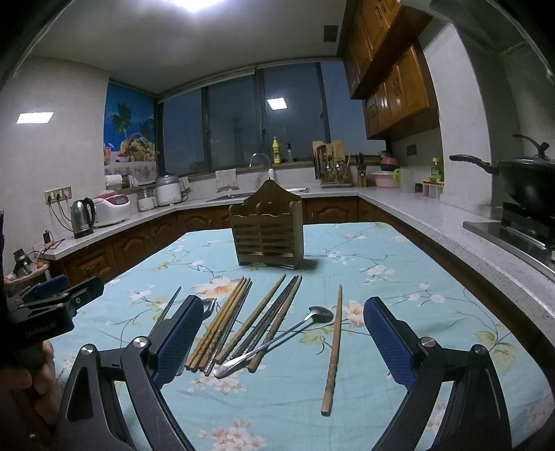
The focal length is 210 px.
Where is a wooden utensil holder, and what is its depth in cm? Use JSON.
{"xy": [266, 224], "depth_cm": 43.5}
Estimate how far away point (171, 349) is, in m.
0.07
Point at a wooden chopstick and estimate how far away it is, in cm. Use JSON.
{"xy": [224, 352], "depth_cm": 22.1}
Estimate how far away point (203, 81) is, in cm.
188.4
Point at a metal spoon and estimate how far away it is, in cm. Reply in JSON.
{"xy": [318, 314], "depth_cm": 28.0}
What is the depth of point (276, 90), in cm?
189.5
